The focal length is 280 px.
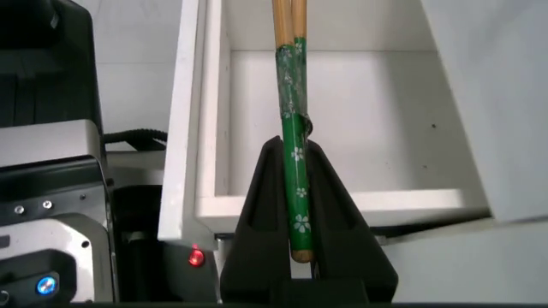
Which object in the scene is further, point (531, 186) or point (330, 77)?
point (330, 77)

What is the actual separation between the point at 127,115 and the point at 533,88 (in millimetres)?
953

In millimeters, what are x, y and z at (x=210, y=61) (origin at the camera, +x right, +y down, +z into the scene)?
(-65, -95, 292)

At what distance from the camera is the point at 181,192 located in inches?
8.35

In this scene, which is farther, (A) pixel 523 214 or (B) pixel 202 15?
(B) pixel 202 15

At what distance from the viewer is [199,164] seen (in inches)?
9.93

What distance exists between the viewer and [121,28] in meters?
1.043

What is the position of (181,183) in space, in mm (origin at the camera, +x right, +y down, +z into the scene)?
(-70, 24, 215)

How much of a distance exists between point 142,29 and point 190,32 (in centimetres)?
92.5

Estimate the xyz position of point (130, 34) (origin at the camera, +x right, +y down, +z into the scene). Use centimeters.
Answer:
(-52.4, -43.6, 102.8)

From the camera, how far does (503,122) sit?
0.206m

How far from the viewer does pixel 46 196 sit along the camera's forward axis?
34.2cm

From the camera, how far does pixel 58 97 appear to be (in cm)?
36.2

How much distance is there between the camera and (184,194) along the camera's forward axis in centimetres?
21.3

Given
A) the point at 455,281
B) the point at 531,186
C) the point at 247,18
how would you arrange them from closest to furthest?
the point at 531,186, the point at 455,281, the point at 247,18

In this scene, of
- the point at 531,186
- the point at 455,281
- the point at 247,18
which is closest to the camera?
the point at 531,186

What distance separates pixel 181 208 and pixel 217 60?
164 millimetres

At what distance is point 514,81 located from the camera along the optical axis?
0.196 meters

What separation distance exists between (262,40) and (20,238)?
16.01 inches

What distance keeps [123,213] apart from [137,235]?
5.0 cm

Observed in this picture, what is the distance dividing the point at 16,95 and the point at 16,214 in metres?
0.152

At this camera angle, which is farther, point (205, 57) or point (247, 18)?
point (247, 18)

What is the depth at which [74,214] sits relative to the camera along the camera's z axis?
1.081 feet
